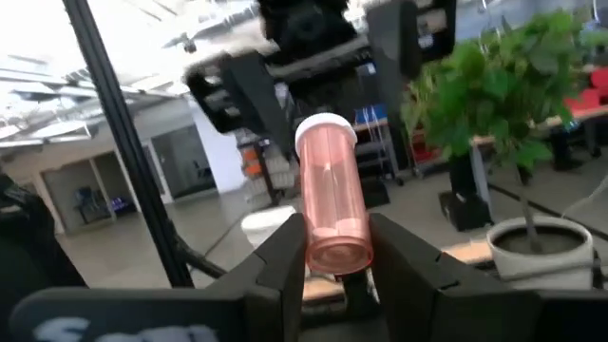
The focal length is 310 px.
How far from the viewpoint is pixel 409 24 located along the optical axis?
188 mm

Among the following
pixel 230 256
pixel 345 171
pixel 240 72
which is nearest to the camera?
pixel 345 171

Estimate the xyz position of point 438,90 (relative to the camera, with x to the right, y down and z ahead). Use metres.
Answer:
(0.171, -0.104, 0.391)

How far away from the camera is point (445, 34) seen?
0.202 metres

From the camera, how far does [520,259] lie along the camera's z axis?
0.433 meters

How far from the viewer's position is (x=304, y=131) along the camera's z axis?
0.148 meters

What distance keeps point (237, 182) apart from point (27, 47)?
3055mm

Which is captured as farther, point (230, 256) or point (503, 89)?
point (230, 256)

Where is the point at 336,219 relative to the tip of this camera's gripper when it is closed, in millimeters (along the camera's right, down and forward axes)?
(1, -1, 2)

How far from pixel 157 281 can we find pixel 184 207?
2200 mm

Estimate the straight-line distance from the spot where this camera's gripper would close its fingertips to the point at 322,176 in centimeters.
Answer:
2.4

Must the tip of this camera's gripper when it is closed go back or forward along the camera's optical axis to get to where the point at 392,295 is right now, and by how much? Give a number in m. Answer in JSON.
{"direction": "back", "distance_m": 0.030}

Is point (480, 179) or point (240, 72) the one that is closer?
point (240, 72)

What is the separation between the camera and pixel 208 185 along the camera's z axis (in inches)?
204.40

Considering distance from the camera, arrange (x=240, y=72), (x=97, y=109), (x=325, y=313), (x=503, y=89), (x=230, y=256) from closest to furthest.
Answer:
(x=240, y=72) < (x=503, y=89) < (x=325, y=313) < (x=230, y=256) < (x=97, y=109)

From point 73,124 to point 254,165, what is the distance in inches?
148.61

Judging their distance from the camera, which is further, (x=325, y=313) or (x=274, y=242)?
(x=325, y=313)

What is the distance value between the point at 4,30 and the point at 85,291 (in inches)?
172.29

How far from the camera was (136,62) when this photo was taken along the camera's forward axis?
4.122m

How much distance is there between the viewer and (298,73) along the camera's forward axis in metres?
0.221

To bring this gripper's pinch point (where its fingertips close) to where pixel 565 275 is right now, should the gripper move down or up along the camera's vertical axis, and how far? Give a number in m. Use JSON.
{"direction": "down", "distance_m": 0.124}

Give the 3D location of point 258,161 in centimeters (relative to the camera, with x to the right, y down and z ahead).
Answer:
(-38.7, -9.4, 257.5)

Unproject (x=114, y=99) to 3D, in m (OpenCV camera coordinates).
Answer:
(-0.364, -0.139, 0.580)

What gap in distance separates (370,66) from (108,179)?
5640mm

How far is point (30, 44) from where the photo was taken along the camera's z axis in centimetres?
322.0

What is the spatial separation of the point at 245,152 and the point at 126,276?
87.73 inches

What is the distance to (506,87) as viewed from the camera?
1.135ft
